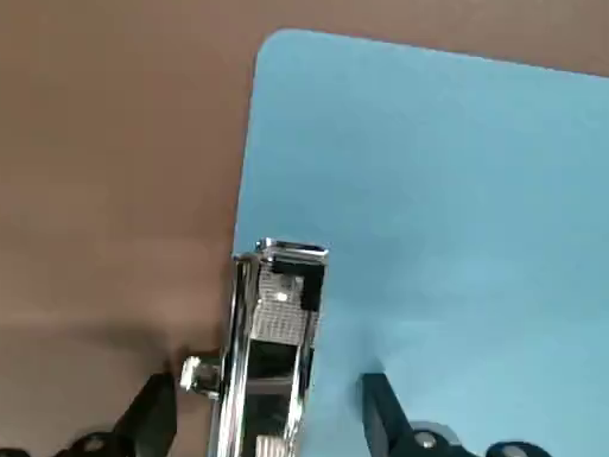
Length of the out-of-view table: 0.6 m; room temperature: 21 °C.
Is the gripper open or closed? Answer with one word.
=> Open
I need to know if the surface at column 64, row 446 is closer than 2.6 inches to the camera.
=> no
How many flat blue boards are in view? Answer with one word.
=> One
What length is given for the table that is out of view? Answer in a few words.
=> 0.6 m
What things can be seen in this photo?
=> A flat blue board with a rounded corner, a shiny metal clip-like object, a brown surface and black gripper fingers.
